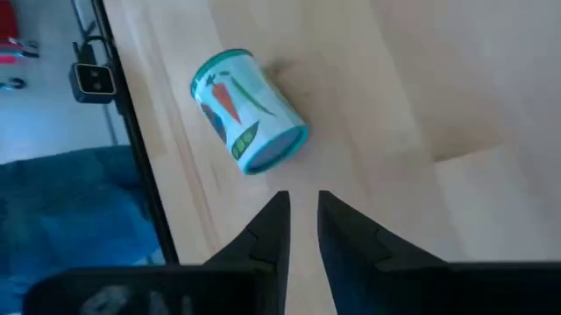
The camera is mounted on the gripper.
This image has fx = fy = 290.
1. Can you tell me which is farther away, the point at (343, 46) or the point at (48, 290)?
the point at (343, 46)
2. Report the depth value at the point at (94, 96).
about 37.9 centimetres
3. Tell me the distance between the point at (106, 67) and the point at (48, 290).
about 44.7 centimetres
